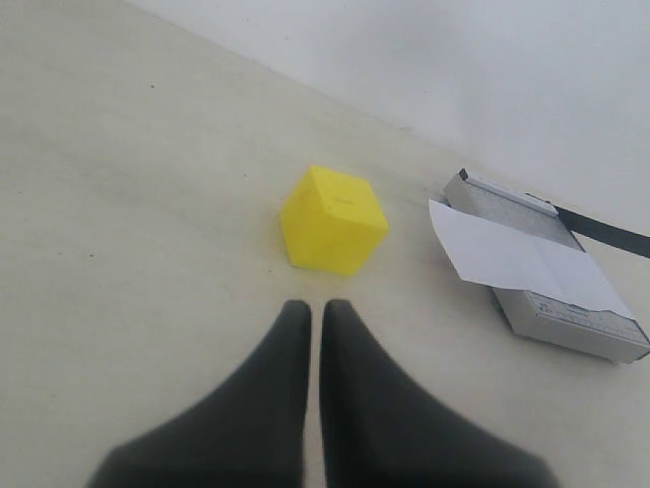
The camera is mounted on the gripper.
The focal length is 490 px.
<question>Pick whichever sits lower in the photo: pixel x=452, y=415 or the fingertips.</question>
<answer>pixel x=452, y=415</answer>
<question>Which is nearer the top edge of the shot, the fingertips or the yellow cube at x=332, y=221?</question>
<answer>the yellow cube at x=332, y=221</answer>
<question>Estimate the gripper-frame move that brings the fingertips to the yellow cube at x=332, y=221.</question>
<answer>right by 1.4 centimeters / down by 5.8 centimeters / forward by 23.9 centimeters</answer>
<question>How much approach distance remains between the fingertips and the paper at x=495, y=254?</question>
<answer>35.5 centimeters</answer>
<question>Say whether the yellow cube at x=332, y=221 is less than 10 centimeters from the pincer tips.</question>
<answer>no</answer>
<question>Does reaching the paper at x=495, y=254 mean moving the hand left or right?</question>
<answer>right</answer>
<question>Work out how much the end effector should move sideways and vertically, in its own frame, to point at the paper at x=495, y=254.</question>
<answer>right by 18.7 centimeters / down by 13.8 centimeters</answer>
